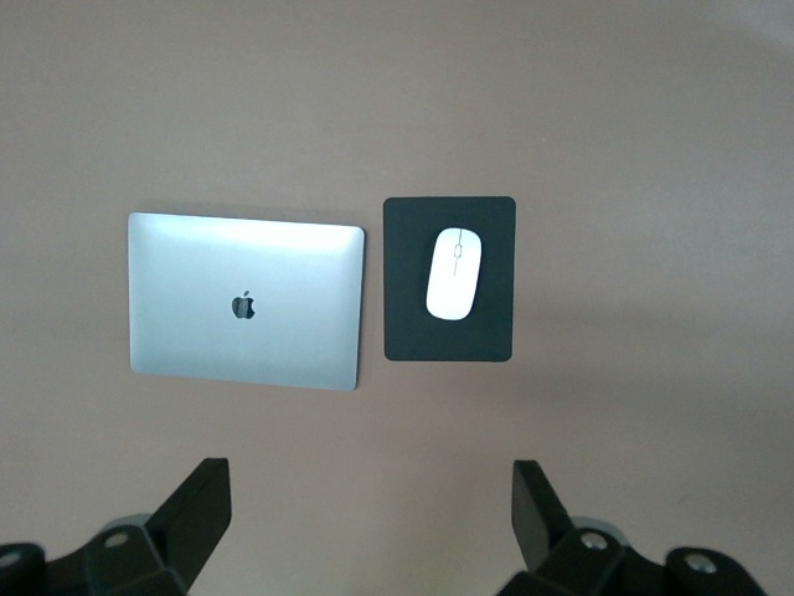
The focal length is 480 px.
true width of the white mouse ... 5.6cm
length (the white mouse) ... 11.2cm
